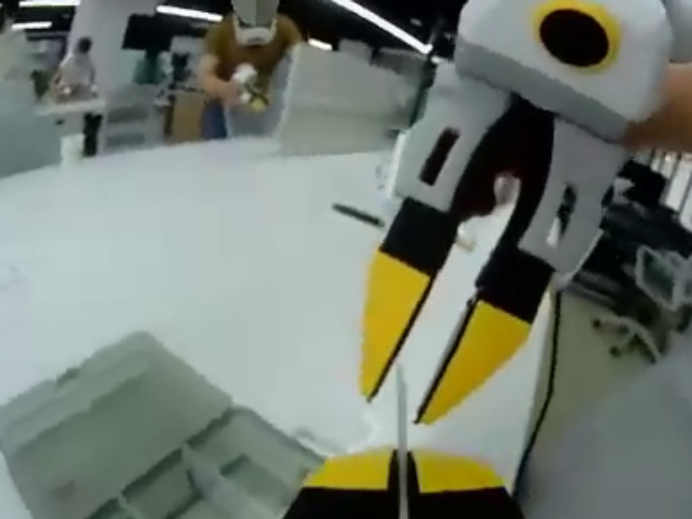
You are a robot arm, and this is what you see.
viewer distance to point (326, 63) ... 1.15 m
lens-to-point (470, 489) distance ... 0.07 m
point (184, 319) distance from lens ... 0.37 m
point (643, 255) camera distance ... 1.96 m
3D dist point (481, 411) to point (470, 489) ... 0.28 m
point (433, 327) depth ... 0.45 m
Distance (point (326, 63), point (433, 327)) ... 1.05 m
